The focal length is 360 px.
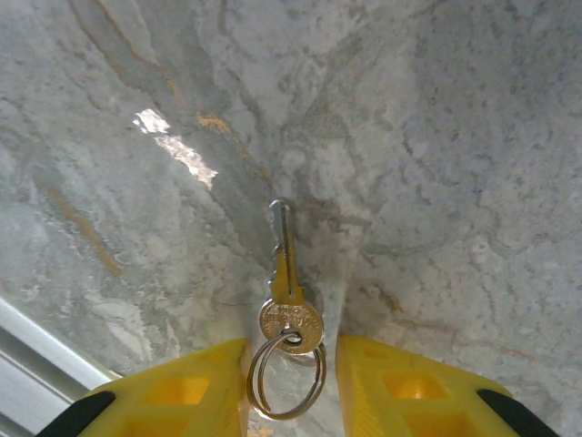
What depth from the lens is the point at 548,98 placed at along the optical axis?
6.8 centimetres

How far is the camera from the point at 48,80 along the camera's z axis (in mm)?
73

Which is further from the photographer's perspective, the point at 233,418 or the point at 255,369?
the point at 255,369

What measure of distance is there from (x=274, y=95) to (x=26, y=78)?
0.169 ft

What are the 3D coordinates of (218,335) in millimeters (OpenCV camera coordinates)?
(-19, 31, 93)

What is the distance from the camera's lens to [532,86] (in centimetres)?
6.8

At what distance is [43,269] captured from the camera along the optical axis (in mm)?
89

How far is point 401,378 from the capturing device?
0.072m

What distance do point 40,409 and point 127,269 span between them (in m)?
0.062

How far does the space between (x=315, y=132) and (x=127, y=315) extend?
67 mm

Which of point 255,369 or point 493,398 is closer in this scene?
point 493,398

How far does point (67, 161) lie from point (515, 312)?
4.34 inches

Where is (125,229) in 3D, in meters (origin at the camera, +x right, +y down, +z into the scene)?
(-0.039, 0.003, 0.084)

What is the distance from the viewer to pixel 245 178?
78mm

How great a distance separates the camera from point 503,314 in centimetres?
8.6

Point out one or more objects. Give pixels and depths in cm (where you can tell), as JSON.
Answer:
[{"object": "brass key", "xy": [285, 264], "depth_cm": 8.3}, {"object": "steel split ring", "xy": [285, 375]}]

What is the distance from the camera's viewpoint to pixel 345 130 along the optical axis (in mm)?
73
